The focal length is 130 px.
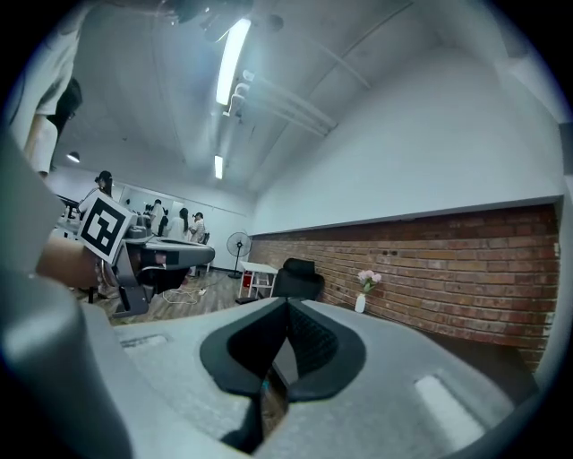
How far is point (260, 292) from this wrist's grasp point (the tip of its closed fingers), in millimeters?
2911

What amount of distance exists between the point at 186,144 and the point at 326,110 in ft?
11.123

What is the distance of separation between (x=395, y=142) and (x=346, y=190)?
1.856ft

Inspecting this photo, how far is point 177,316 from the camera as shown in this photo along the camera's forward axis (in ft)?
4.000

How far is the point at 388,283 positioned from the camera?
767 millimetres

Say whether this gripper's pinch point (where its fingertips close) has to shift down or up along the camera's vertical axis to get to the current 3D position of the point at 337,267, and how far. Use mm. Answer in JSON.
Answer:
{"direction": "down", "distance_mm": 304}

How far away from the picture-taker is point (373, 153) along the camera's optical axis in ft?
3.084

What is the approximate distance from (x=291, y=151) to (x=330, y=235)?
2.069m

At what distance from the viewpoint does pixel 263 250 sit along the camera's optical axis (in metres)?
3.253

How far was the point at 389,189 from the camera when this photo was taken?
2.568 feet

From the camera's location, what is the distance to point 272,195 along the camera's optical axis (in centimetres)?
315.3

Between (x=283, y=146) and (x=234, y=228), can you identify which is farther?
(x=234, y=228)

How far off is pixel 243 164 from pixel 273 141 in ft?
4.103

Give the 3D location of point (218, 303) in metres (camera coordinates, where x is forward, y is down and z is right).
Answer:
(1.943, 1.230, -1.168)

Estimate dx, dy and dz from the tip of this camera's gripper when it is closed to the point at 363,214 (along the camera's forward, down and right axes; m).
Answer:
(0.845, -0.168, 0.573)

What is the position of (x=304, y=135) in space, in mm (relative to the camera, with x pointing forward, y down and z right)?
(2101, -1664, 282)

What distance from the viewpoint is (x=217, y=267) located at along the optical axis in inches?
156.30

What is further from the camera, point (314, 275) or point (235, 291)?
point (235, 291)

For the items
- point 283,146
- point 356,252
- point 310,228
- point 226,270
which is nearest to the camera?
point 356,252

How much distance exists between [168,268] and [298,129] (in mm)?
2582

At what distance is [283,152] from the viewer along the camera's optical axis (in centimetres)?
264.5

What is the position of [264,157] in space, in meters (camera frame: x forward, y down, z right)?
(2.890, -1.683, -0.565)

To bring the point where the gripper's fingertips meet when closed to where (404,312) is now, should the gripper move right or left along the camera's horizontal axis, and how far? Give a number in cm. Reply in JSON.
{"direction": "right", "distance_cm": 72.7}

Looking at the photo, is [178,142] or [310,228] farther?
[178,142]

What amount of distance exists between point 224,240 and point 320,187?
3.697m

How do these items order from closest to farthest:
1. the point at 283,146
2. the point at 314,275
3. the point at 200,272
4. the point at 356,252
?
1. the point at 356,252
2. the point at 314,275
3. the point at 283,146
4. the point at 200,272

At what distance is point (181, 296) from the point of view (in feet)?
5.777
